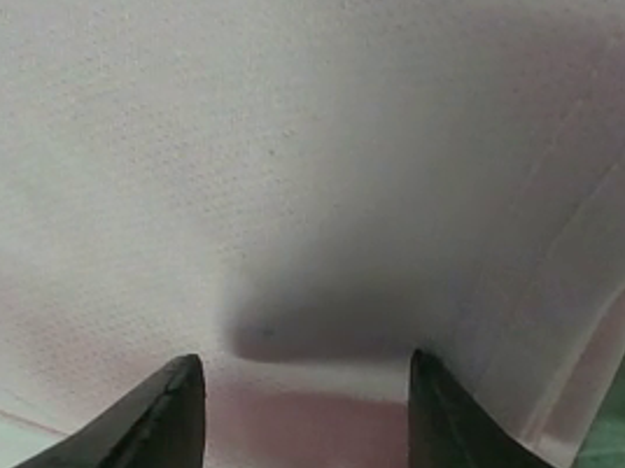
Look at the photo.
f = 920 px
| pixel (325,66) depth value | 5 in |
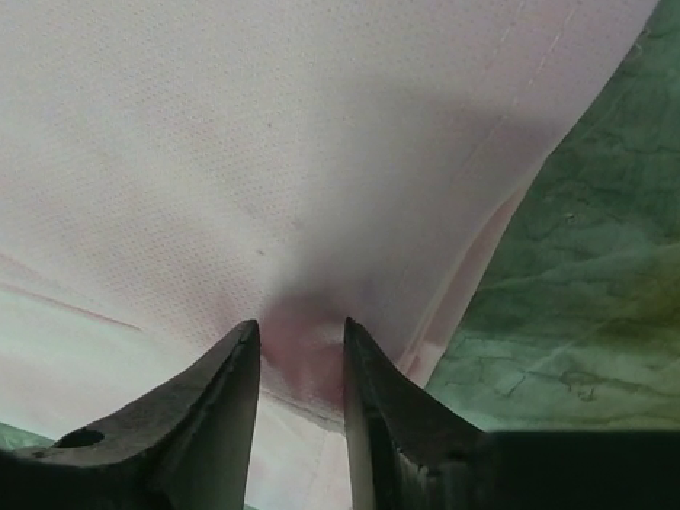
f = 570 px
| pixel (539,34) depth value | 4 in |
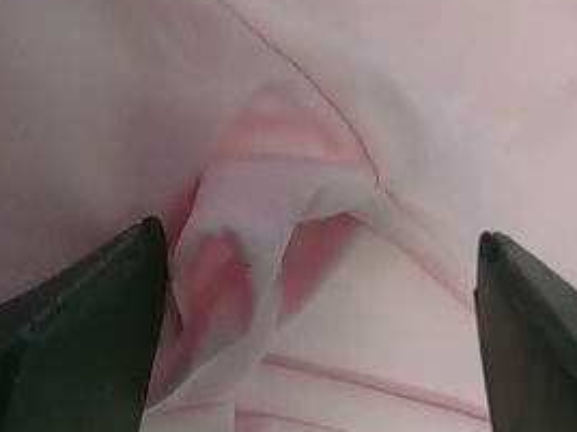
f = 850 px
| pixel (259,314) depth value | 7 in |
